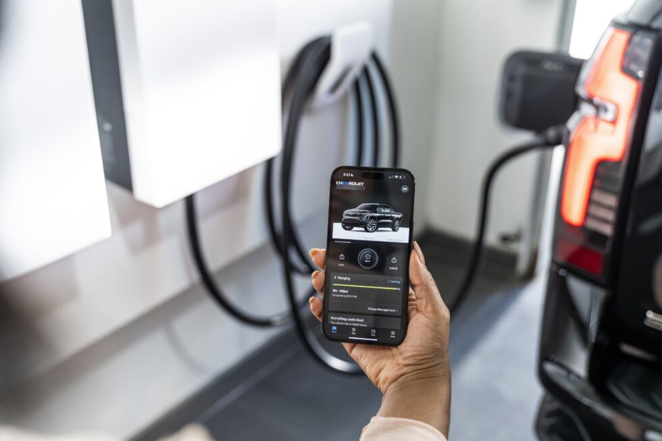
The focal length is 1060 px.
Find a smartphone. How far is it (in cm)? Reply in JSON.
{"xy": [368, 254], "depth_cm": 91.1}
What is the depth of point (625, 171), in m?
1.126
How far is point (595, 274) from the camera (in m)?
1.176
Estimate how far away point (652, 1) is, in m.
1.103
